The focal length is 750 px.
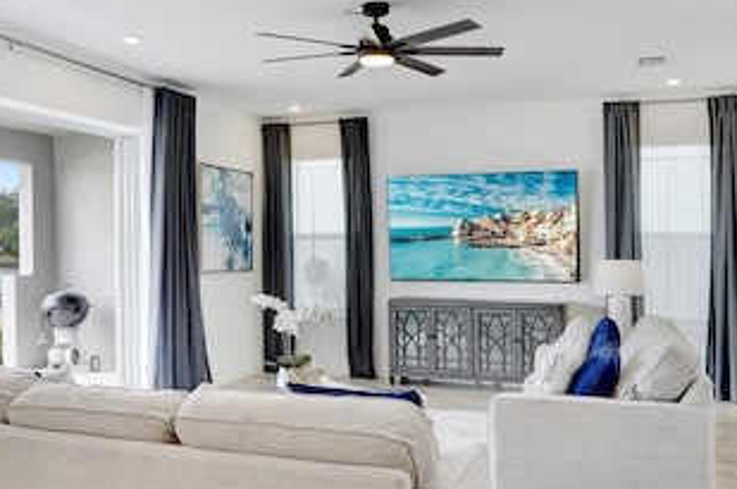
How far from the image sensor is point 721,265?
6.42 meters

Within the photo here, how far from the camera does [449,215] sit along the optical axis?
7.16 metres

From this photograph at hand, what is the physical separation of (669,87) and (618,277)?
1.92 meters

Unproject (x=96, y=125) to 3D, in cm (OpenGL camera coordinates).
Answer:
(-202, 89, -544)

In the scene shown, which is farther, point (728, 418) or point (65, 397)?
point (728, 418)

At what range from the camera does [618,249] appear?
6702mm

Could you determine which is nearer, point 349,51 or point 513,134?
point 349,51

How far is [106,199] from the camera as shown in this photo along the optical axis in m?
6.98

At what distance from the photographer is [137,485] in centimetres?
208

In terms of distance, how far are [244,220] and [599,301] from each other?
344 centimetres

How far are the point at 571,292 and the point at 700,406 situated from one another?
12.0 ft

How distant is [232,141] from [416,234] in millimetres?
2003

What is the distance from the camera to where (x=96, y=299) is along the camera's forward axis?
7033 mm

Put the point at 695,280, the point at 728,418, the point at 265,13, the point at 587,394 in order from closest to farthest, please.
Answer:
the point at 587,394 < the point at 265,13 < the point at 728,418 < the point at 695,280

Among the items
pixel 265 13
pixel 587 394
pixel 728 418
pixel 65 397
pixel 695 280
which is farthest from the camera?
pixel 695 280

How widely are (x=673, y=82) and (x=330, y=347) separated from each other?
4.00 meters

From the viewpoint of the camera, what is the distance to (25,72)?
4695 millimetres

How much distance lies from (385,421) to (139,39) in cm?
368

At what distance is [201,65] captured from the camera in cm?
550

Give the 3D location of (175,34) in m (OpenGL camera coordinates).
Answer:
(-1.23, 1.34, -4.69)

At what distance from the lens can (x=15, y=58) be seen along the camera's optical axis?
462 cm

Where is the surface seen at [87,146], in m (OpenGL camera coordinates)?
(-2.71, 0.94, -7.03)
